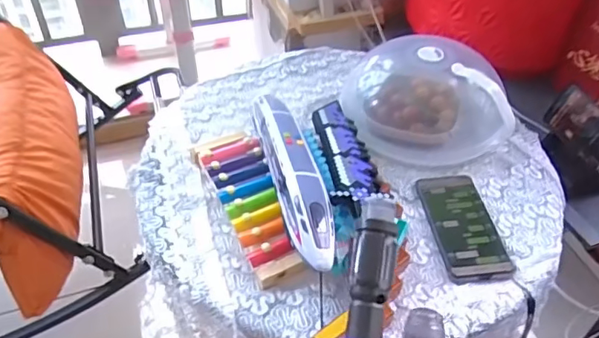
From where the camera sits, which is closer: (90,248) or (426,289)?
(426,289)

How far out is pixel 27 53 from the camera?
1.022 meters

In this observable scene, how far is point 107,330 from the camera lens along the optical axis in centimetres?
102.4

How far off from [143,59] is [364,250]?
1.399m

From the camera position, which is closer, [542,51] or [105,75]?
[542,51]

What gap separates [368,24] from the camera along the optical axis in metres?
1.004

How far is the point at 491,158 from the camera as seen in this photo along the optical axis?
69.9 centimetres

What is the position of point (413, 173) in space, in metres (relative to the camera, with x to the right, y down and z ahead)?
(0.149, 0.006, 0.688)

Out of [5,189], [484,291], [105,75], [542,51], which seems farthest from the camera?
[105,75]

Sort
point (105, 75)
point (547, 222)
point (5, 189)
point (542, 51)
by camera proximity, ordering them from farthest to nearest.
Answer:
point (105, 75) → point (542, 51) → point (5, 189) → point (547, 222)

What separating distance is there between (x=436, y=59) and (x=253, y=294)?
1.254ft

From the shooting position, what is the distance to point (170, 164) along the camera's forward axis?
0.672 meters

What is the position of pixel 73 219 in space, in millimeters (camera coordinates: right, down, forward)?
(-406, 92, 948)

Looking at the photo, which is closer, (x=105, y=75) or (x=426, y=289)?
(x=426, y=289)

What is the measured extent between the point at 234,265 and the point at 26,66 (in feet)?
2.202

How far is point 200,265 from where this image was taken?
1.876 feet

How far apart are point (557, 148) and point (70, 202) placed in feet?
2.654

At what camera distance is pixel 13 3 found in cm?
203.9

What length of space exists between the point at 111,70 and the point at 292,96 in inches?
35.07

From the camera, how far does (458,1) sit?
0.861 meters

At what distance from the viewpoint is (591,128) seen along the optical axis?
0.717m

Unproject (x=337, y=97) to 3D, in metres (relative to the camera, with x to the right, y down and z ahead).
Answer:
(0.055, -0.103, 0.761)

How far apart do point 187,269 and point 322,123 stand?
0.266 m
